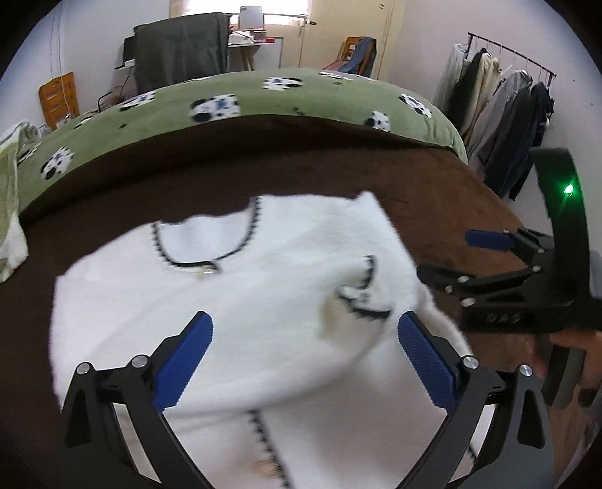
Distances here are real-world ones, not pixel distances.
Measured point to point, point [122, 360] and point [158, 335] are 5.6 cm apart.
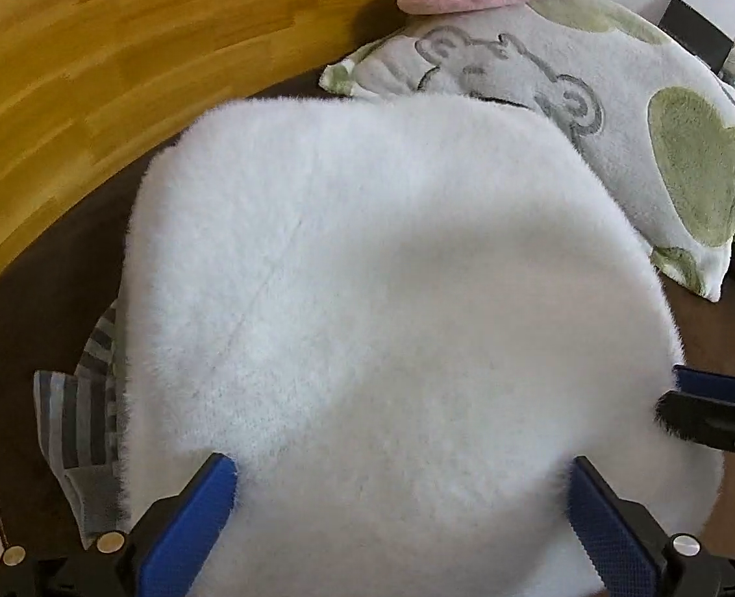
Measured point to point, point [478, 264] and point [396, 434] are 9.0 cm apart.
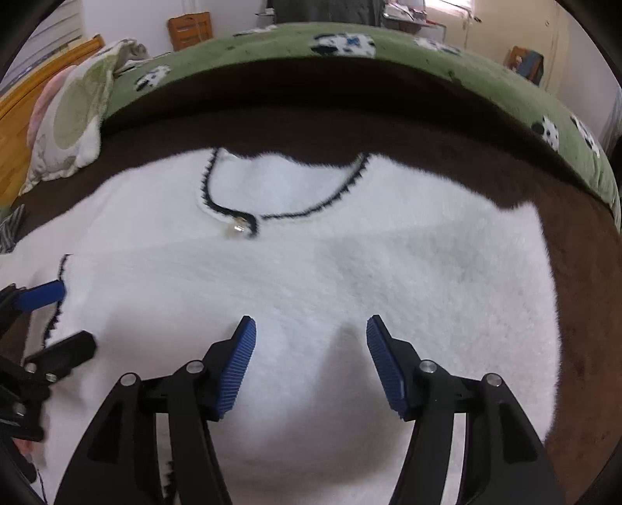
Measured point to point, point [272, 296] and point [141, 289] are 10.3 cm apart.
